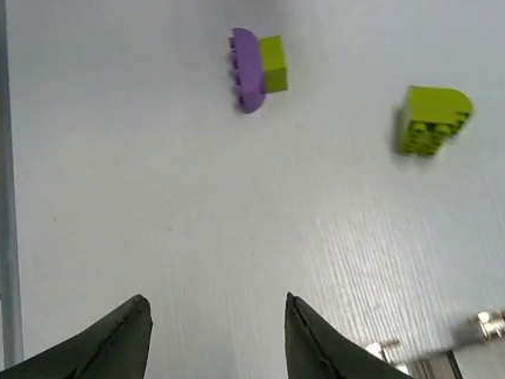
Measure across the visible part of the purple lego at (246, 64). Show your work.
True span: about 6.7 cm
Opposite edges: (241, 28), (254, 110)
Span in pixels = sqrt((254 - 241)^2 + (110 - 28)^2) = 83 px
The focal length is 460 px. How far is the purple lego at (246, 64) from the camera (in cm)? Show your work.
Distance = focal length * true span / span in pixels = 460 * 6.7 / 83 = 37.1 cm
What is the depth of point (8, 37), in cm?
45.1
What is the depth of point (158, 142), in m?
0.397
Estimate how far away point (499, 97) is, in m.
0.366
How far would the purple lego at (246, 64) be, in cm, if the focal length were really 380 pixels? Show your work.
Distance = focal length * true span / span in pixels = 380 * 6.7 / 83 = 30.7 cm
